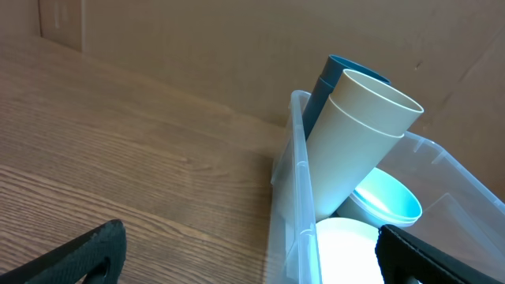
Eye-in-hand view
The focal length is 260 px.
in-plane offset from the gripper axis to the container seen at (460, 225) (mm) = 286 to the right, 184 down
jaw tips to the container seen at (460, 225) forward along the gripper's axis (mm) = 194
